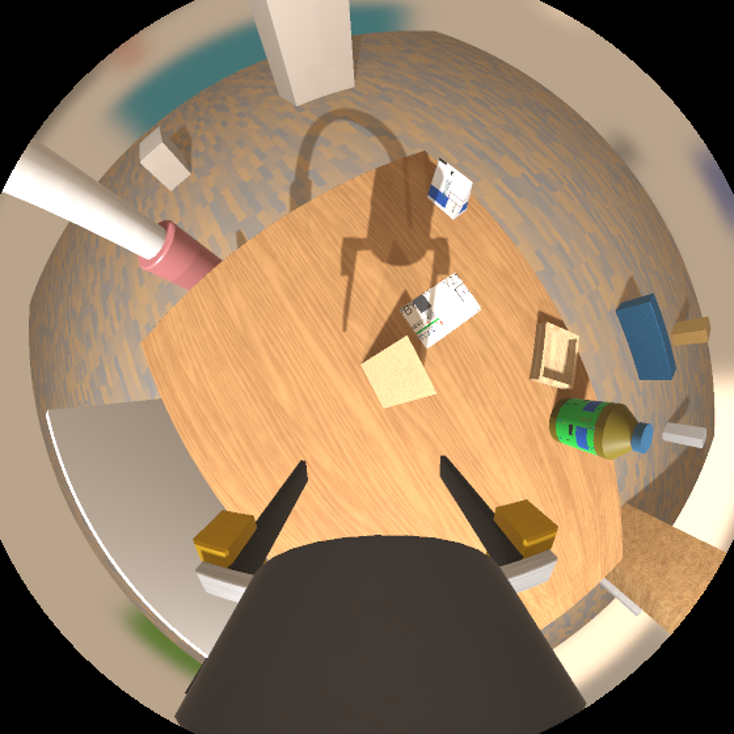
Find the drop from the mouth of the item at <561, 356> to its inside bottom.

0.017 meters.

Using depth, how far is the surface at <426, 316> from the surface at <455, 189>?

0.159 meters.

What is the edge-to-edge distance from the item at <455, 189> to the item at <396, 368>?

0.186 meters.

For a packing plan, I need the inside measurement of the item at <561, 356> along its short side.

0.054 meters.

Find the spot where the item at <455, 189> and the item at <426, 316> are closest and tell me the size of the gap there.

0.081 meters.

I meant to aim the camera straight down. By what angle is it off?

2 deg.

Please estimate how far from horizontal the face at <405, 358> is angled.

57 deg.

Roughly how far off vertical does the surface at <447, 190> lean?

0 deg.

